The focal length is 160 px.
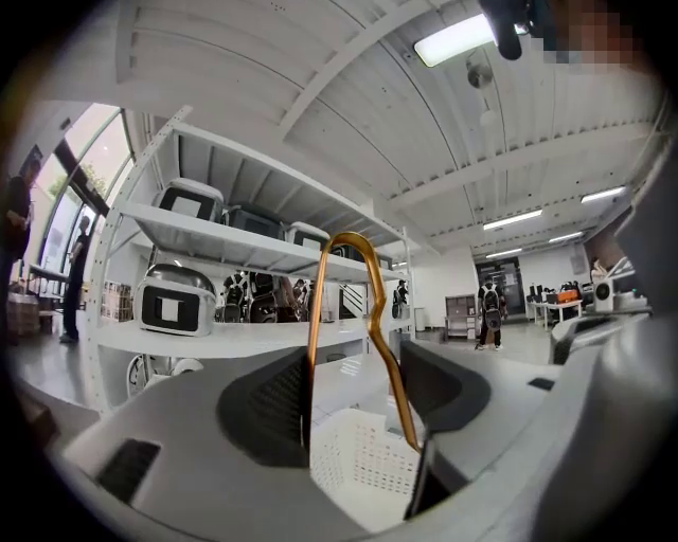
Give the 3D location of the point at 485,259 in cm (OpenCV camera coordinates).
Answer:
(476.8, -29.9, 449.6)

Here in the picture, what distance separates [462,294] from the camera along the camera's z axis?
3949 millimetres

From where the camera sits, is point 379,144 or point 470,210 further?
point 470,210

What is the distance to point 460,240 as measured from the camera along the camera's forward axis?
3884mm

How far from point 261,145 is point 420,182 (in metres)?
2.030

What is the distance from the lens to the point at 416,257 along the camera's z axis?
5019 mm

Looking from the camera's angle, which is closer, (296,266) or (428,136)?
(296,266)

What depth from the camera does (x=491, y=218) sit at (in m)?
2.639

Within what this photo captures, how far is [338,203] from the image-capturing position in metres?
1.015

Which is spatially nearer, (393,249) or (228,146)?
(228,146)

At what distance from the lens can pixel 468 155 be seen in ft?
4.569

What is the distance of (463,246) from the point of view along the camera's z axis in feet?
13.617

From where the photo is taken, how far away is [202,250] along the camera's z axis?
669 mm

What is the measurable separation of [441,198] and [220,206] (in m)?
2.873

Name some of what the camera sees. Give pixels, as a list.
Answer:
- basket (360, 462)
- hanger (374, 308)

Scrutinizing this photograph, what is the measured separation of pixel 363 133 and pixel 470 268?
4.482m

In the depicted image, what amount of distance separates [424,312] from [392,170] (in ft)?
13.614

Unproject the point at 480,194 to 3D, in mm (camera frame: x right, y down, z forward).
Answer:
(2172, -1218, 2020)
